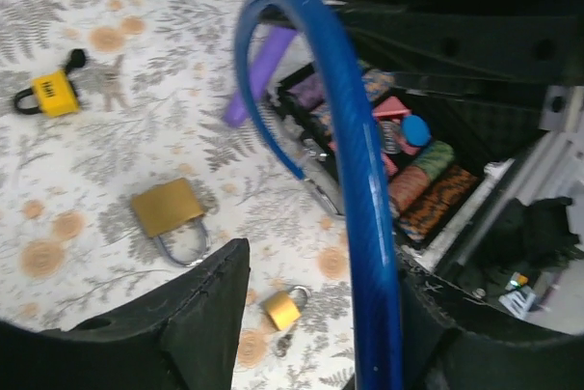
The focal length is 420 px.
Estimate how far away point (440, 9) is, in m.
0.16
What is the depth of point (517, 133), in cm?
61.8
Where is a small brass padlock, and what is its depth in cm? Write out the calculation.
Position in the image: (166, 206)
Opposite edges: (151, 237), (204, 211)
Apparent size = √((204 − 151)² + (237 − 211)²) = 59 px
Actual size ≈ 6.4 cm
Depth = focal length × actual size ÷ apparent size = 420 × 6.4 ÷ 59 = 45.6 cm
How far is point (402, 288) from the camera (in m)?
0.11
